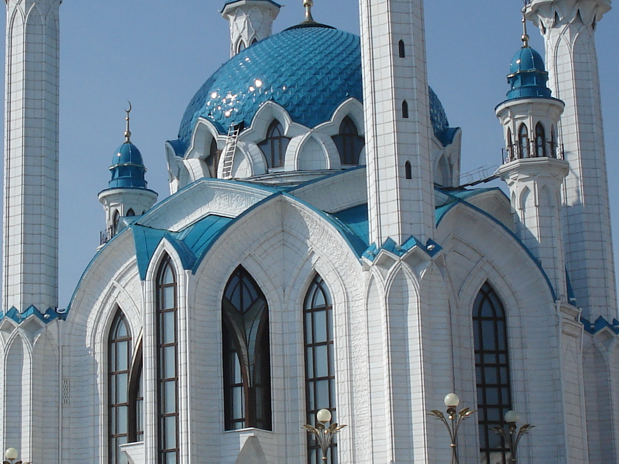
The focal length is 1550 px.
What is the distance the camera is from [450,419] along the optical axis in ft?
128

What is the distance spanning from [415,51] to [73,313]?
42.9 feet

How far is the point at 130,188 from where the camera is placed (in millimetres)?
58590

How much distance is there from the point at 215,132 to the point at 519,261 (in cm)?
1220

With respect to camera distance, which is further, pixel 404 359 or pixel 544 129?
pixel 544 129

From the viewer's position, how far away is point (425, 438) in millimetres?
40722

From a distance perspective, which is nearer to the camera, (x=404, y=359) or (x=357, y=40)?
(x=404, y=359)

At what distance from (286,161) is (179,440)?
452 inches

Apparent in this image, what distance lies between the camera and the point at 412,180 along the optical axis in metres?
43.0

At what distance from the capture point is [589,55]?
53.1 meters

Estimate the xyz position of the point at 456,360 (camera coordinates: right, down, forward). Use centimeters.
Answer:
(421, 369, 4484)

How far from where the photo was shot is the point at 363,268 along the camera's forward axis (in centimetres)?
4316

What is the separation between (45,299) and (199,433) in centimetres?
754

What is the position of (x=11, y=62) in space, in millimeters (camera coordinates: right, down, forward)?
(-9587, -5463, 49532)

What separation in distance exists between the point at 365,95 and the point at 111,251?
9.04 metres

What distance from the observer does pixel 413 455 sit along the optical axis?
40.8 meters

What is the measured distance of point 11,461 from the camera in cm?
4488

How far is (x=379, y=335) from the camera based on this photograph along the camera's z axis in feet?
138

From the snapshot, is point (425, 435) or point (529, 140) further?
point (529, 140)

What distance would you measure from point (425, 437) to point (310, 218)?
7806 millimetres

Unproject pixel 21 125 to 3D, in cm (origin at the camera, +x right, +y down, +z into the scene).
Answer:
(-908, -337, 4857)
